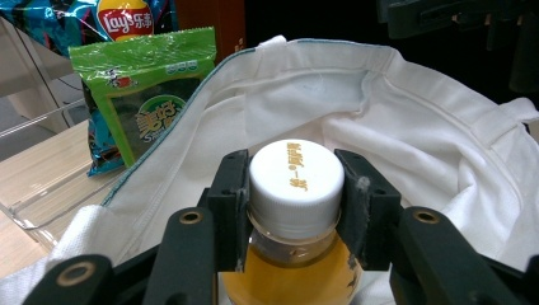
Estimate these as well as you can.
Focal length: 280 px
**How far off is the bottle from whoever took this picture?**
8.9 cm

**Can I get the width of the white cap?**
2.7 cm

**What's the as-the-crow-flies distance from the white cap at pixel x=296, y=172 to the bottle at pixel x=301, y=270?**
3.2 cm

